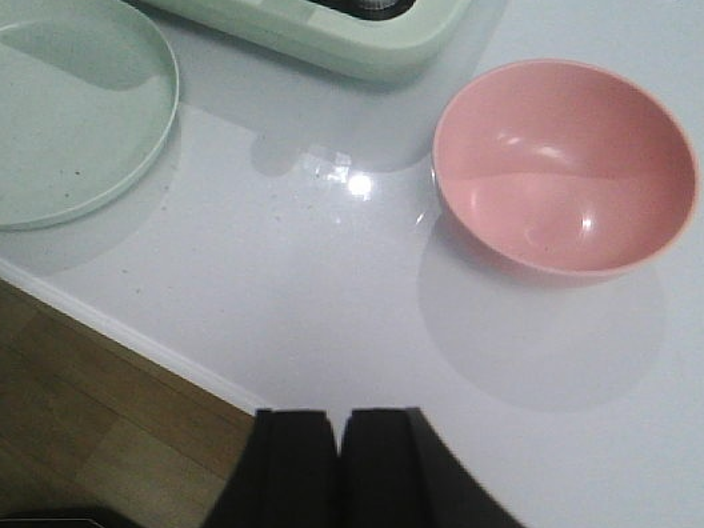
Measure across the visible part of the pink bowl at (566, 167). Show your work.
Actual size ~ 13.4 cm
Edges: (435, 168), (696, 168)
Size in pixels = 696 - 435 = 261 px
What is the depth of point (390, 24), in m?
0.38
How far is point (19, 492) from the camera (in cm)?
108.4
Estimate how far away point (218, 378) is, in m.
0.35
